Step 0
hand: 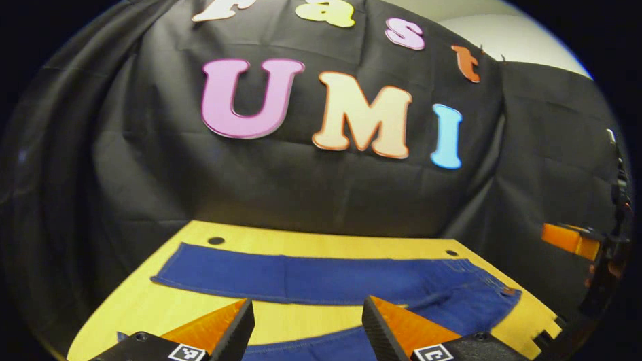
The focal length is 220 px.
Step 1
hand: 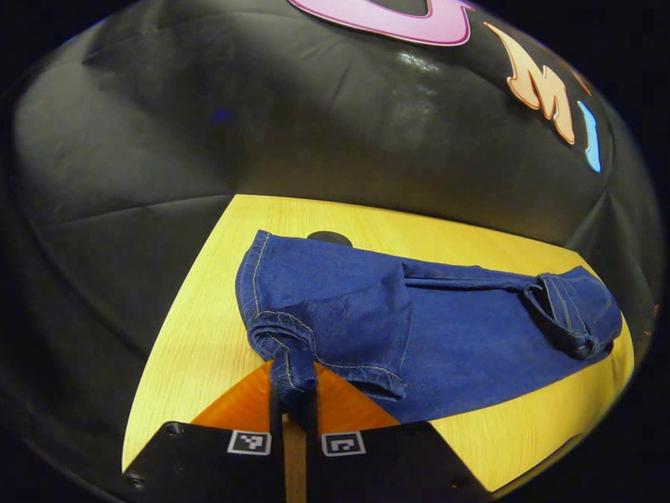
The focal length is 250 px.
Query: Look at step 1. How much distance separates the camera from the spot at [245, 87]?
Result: 246 mm
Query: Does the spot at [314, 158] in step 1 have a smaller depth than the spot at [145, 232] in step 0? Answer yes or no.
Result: Yes
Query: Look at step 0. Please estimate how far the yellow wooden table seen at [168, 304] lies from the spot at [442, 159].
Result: 842 mm
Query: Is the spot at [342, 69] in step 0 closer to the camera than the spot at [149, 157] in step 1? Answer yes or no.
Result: No
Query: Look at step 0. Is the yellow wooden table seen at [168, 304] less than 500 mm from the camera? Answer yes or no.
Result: Yes
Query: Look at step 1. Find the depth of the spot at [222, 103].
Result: 256 mm
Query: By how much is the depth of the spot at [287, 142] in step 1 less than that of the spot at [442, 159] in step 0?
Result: 314 mm
